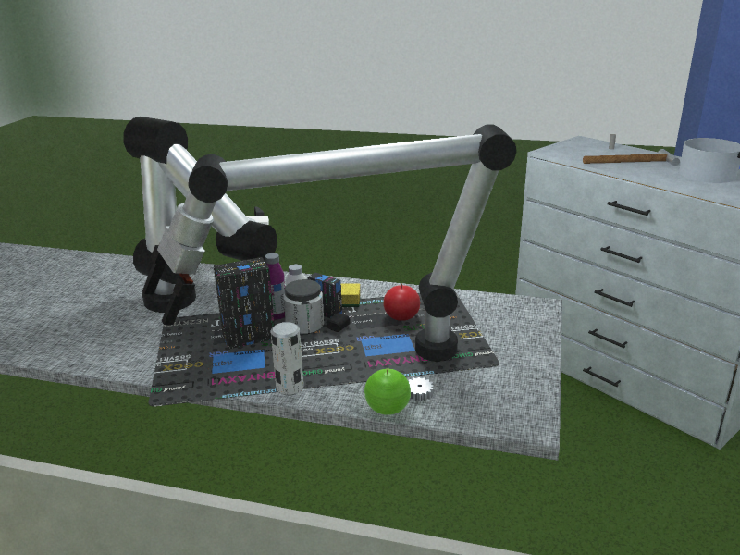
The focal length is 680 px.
Let me know the depth of the charger at (x=338, y=322).
Depth: 4.9 feet.
Could you estimate how far the box at (x=244, y=302) is from the camera?
Estimated at 4.6 feet.
Tell me how far it is between the box at (x=244, y=302) and the charger at (x=338, y=322).
roughly 0.7 feet
